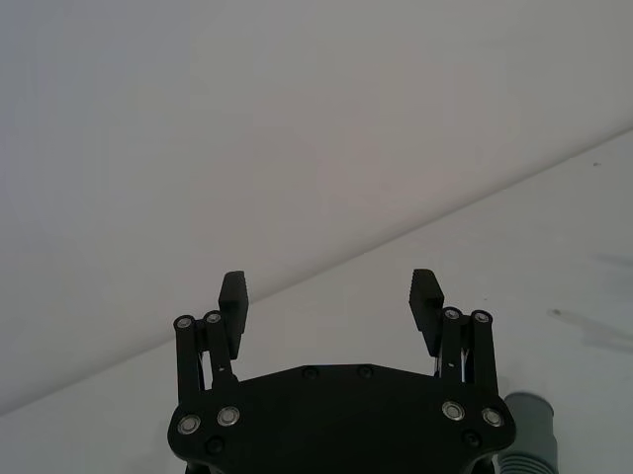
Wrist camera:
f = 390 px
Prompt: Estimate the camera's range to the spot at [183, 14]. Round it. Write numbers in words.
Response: Twenty-six centimetres

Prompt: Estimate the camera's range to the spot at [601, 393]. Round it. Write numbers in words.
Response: Twenty-three centimetres

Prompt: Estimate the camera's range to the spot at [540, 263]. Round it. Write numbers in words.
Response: Thirty-five centimetres

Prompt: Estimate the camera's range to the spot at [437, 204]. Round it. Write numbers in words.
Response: Forty-six centimetres

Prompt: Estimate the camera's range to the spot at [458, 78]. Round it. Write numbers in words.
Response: Forty centimetres

